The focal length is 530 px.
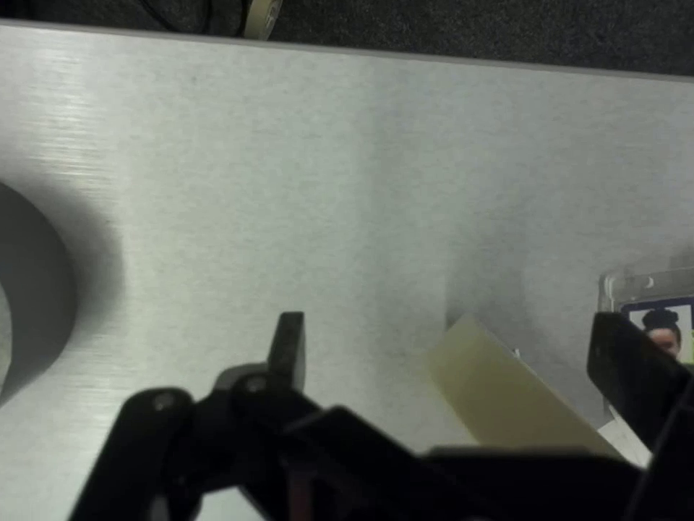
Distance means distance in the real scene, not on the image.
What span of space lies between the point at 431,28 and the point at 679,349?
0.90 m

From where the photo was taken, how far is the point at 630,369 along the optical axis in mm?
137

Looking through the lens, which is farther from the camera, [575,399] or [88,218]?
[575,399]

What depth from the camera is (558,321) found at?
0.24m

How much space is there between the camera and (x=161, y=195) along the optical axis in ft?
0.73

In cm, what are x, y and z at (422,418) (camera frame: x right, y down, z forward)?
(3.5, 7.3, 24.3)

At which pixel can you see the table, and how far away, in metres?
(340, 181), 0.224 metres

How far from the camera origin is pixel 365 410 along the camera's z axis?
24.2 centimetres

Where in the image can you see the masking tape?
[507,398]

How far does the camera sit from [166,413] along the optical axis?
0.10m

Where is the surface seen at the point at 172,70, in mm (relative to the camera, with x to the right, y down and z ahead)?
(-71, -77, 214)

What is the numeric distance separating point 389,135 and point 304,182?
1.59 inches

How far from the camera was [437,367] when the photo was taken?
0.23 meters

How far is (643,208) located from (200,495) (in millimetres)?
211

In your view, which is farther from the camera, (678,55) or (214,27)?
(678,55)

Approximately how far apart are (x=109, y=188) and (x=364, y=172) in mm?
107

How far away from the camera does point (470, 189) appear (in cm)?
22.6

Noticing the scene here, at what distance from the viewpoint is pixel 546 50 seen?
3.338ft
